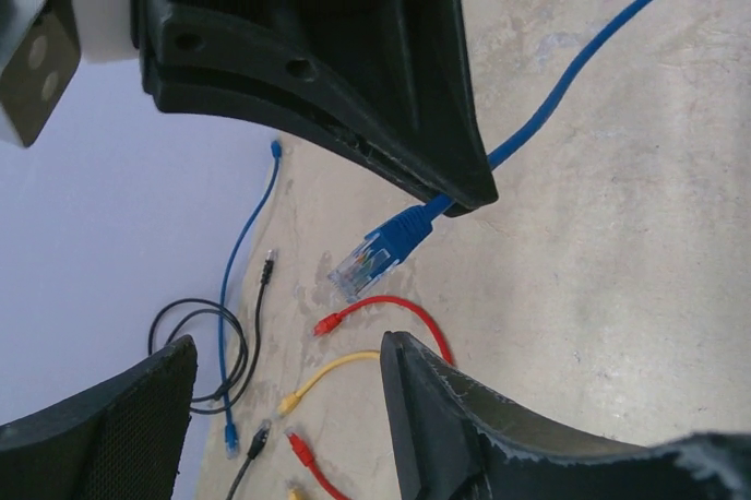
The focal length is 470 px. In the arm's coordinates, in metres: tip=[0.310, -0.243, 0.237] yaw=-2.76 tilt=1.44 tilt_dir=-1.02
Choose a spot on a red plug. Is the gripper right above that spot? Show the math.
Red plug: at (299, 447)
Where the gripper would land: (610, 423)
Error right in the image ~ -0.275 m
Error up in the image ~ 0.018 m (as if seen from straight overhead; perspective puts the point's pixel below the landing spot)
Image right, in the arm's axes = (cos(yaw), sin(yaw)) = (cos(-2.76), sin(-2.76)) = (-0.928, -0.372)
Image up, in the arm's axes = (-sin(yaw), cos(yaw)) = (0.372, -0.928)
Move = error right * image right + error up * image up = -0.275 * (-0.928, -0.372) + 0.018 * (0.372, -0.928) = (0.262, 0.086) m
Target = tip + move = (0.310, -0.243) + (0.262, 0.086) = (0.572, -0.157) m
Length of the move = sqrt(0.262**2 + 0.086**2) = 0.276 m
Lined up (within 0.02 m)? 0.276 >= 0.02, so no
